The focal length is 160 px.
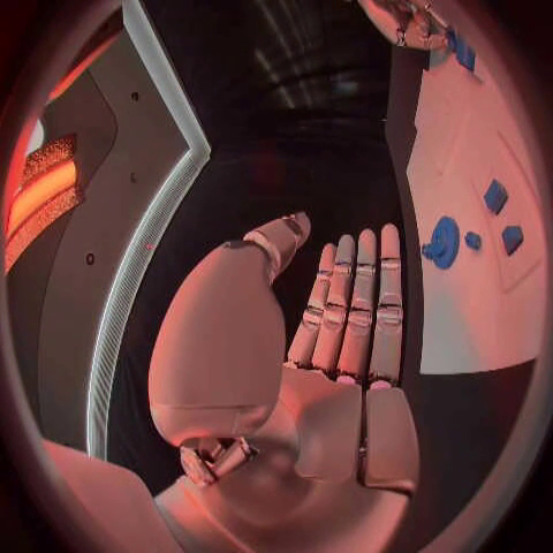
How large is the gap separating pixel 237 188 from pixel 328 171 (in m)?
0.61

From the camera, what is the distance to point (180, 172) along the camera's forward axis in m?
1.17

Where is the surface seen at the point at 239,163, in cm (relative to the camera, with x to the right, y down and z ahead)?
(-31.5, -73.0, 112.0)

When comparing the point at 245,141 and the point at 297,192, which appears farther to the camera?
the point at 245,141

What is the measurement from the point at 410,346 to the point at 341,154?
0.99m

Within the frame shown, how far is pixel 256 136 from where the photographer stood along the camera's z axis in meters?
1.19

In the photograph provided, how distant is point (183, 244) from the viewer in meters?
0.99

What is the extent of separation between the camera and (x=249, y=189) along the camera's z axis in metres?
0.98

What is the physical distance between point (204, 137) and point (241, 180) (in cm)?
80.0

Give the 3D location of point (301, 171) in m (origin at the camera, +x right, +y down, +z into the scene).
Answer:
(0.147, -0.532, 0.903)

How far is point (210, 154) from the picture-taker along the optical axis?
1.34 metres

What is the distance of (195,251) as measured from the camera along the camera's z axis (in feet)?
3.07

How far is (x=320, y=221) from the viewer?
2.481 ft

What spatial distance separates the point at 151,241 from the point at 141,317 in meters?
0.51

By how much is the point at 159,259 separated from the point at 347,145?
1.55m

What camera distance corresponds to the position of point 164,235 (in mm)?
1111

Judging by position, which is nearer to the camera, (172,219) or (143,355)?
(143,355)

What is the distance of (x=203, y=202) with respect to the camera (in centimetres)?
108.4

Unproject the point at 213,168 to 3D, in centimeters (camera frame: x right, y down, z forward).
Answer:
(-57.6, -76.8, 121.1)

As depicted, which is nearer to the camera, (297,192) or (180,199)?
(297,192)

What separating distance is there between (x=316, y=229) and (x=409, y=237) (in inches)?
19.33
